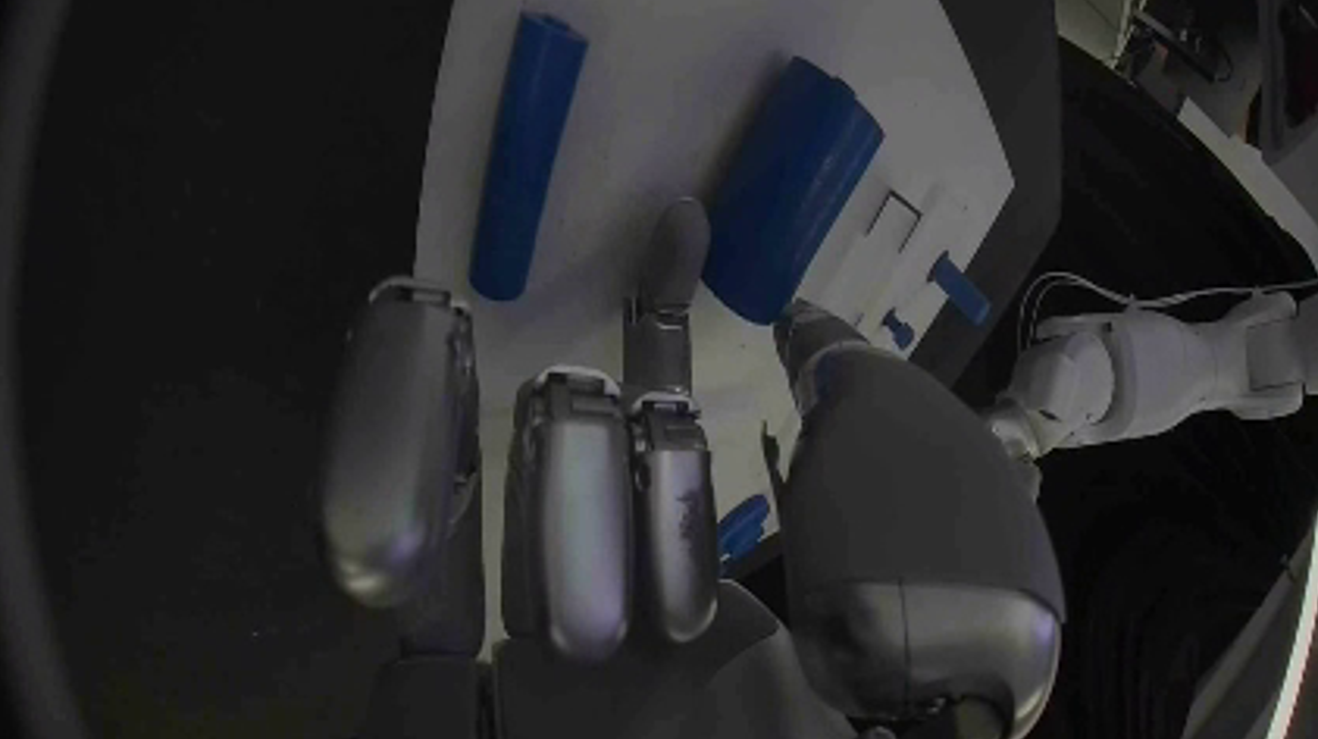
Suppose the thinner bar at (530, 155) is dragged straight away from the thicker blue bar at (790, 186). Which way does it move in the camera's view, left or right? left
Trading the positions of the thinner bar at (530, 155) and the thicker blue bar at (790, 186), which of them, the thinner bar at (530, 155) or the thicker blue bar at (790, 186), moves to the right? the thinner bar
